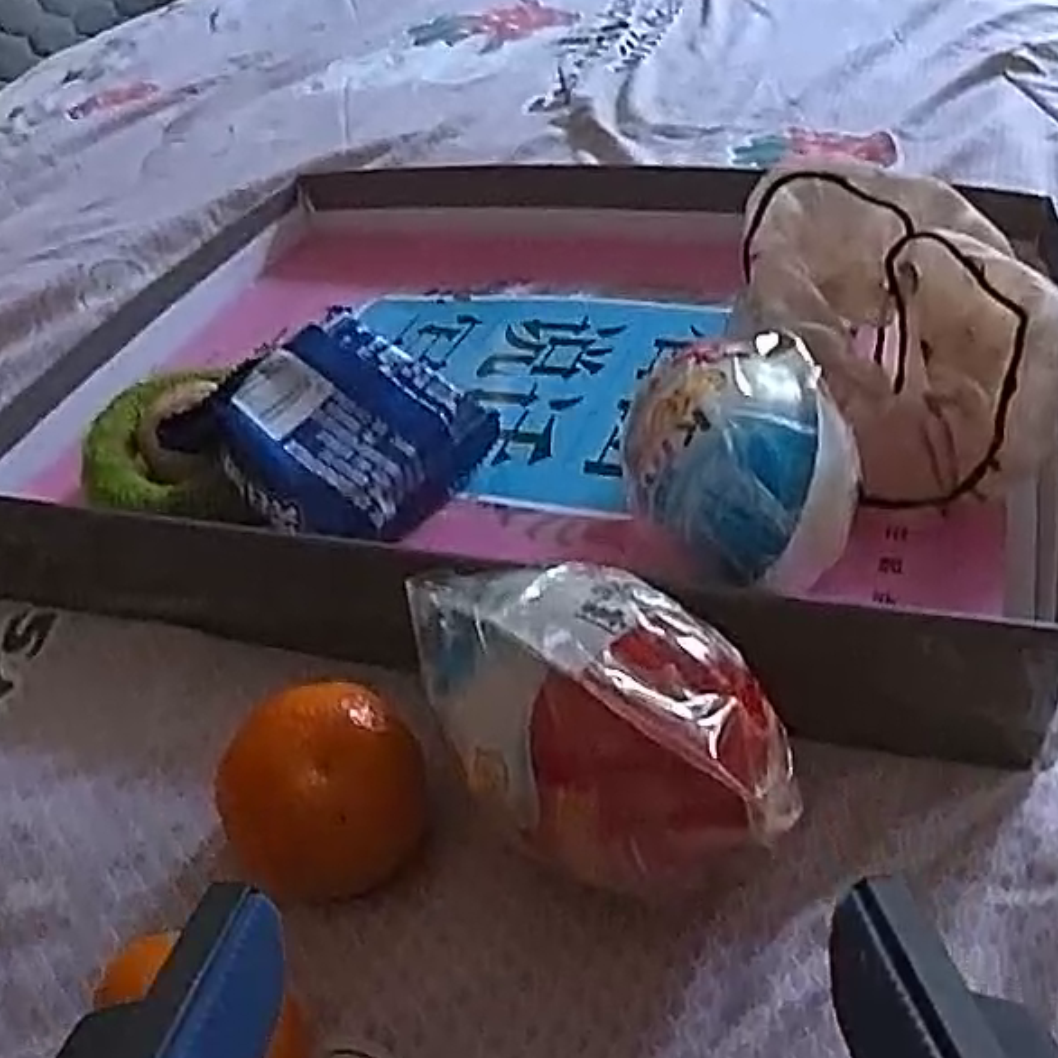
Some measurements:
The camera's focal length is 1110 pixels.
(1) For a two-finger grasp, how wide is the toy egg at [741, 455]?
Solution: 4.7 cm
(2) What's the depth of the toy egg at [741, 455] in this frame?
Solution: 20.8 cm
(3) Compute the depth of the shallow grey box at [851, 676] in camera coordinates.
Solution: 20.9 cm
